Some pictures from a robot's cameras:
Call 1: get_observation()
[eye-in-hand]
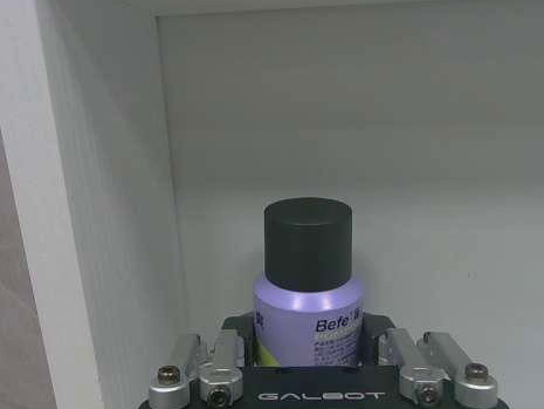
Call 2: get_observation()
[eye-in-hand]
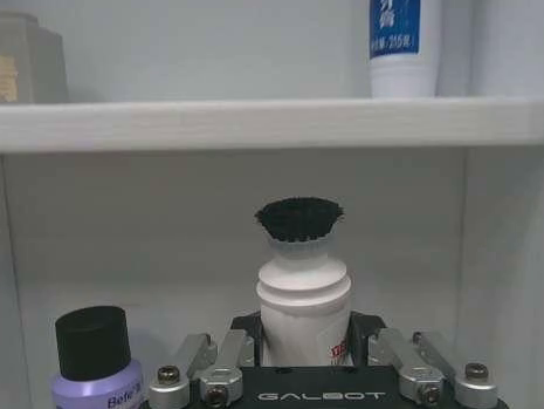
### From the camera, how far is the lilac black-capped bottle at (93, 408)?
21.4 cm.

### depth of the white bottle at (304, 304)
18.0 cm.

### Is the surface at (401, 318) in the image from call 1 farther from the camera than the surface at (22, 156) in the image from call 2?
No.

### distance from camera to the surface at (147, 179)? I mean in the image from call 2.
26.0 cm.

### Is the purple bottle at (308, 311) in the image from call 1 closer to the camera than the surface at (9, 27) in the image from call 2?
Yes.

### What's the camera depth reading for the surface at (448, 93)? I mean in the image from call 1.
20.0 cm.

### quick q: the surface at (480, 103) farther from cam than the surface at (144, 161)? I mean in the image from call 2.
No.

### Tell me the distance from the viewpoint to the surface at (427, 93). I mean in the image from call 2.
20.7 cm.

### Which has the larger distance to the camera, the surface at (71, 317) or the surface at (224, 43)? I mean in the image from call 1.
The surface at (224, 43).

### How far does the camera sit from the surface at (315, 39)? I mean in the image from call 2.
23.0 cm.

